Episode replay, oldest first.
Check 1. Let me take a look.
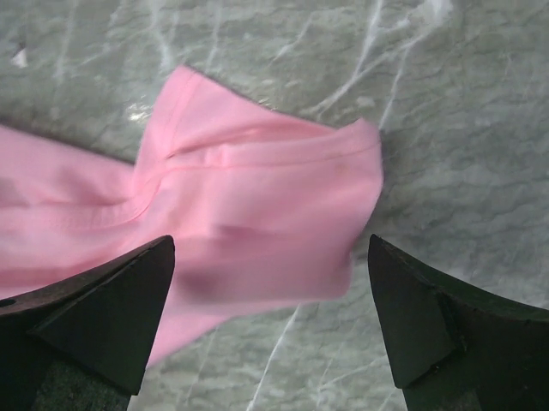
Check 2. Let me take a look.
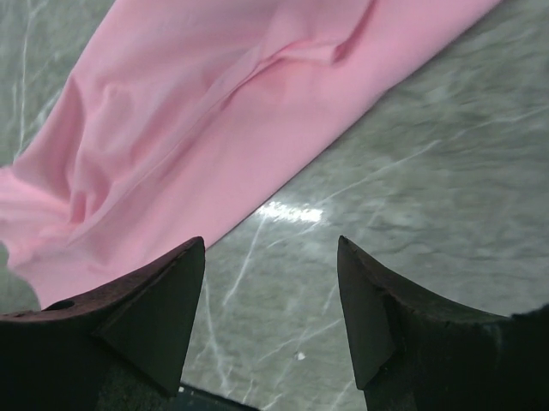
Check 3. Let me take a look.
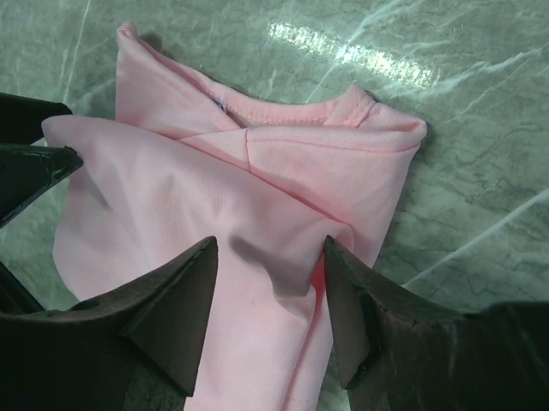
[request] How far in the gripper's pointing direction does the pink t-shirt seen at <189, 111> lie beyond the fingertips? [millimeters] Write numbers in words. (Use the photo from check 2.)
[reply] One hundred fifty-three millimetres
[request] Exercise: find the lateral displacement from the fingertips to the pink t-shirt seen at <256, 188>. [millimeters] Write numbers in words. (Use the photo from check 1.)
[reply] Seven millimetres left
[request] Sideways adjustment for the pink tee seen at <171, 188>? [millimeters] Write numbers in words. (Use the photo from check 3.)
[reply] Fifty-three millimetres left
